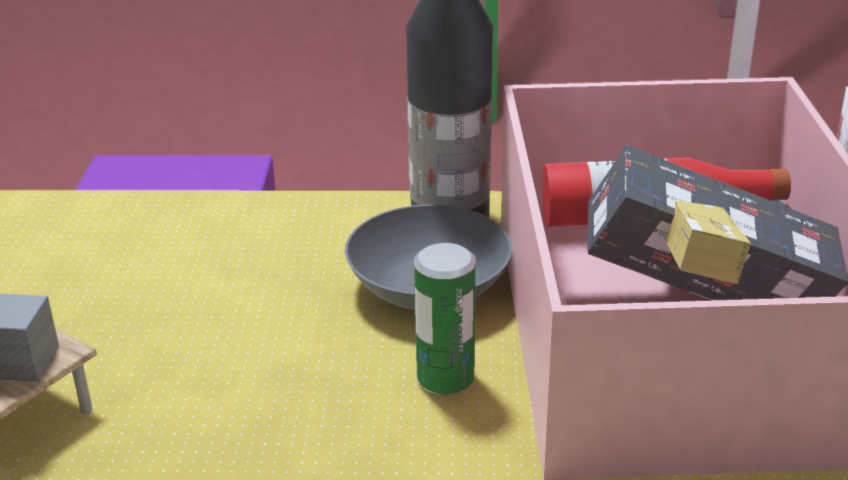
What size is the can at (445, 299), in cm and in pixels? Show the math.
Actual size ≈ 13.9 cm
Endpoints: (445, 243), (445, 394)
Size in pixels = 394 - 243 = 151 px
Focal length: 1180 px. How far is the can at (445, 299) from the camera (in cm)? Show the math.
Depth = focal length × actual size / size in pixels = 1180 × 13.9 / 151 = 108.6 cm
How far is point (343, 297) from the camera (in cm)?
119.3
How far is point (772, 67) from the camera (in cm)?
373.0
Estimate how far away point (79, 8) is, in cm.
426.2
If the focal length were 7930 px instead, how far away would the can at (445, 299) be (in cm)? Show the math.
Depth = focal length × actual size / size in pixels = 7930 × 13.9 / 151 = 730.0 cm
